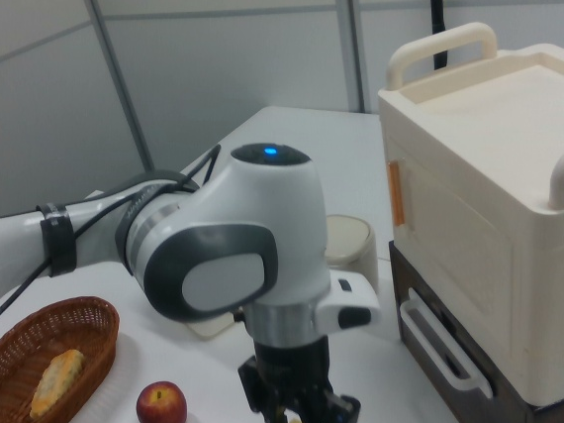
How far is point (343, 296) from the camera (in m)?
0.559
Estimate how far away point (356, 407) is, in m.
0.591
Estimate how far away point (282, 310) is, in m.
0.537
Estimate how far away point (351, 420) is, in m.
0.599
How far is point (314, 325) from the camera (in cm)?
55.1
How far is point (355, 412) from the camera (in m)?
0.595
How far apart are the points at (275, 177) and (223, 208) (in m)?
0.049
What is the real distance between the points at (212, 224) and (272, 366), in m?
0.176
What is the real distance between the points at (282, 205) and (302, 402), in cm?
22.6
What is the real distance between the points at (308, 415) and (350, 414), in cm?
4.5
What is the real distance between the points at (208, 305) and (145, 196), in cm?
12.5
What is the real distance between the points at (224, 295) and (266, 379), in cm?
14.9
